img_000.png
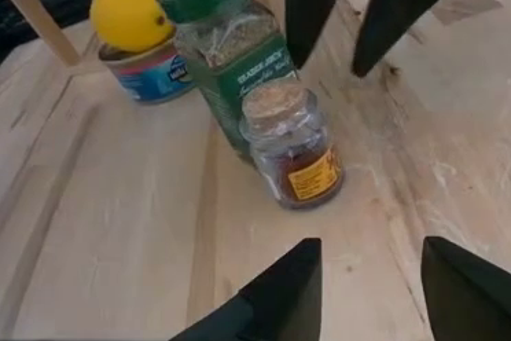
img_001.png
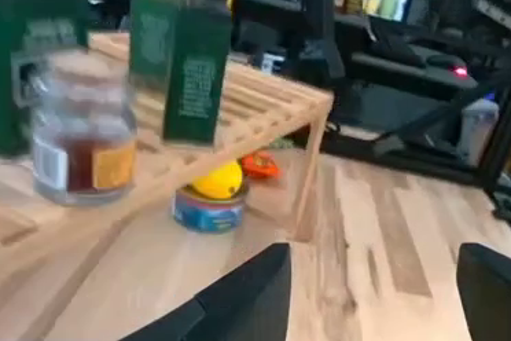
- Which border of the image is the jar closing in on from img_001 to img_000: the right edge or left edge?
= right edge
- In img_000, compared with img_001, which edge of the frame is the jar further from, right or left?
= left
